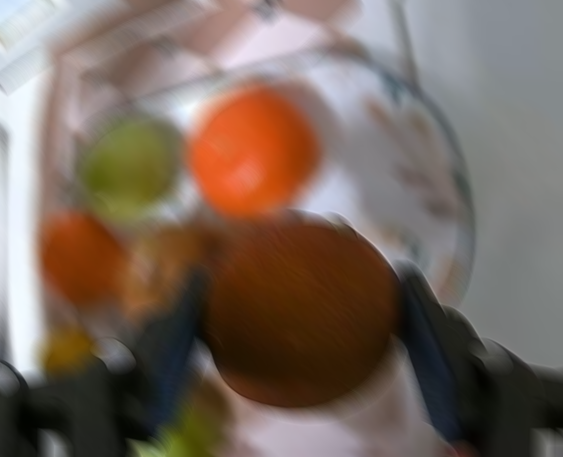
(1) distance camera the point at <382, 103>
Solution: 18.4 cm
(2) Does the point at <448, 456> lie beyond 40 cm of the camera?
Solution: No
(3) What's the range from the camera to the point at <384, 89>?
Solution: 17.9 cm
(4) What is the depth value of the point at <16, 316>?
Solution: 35.5 cm
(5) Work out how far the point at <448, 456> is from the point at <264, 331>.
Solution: 16.7 cm
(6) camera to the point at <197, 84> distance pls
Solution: 25.7 cm
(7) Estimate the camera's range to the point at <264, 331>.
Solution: 9.0 cm
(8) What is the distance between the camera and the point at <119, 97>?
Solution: 29.1 cm
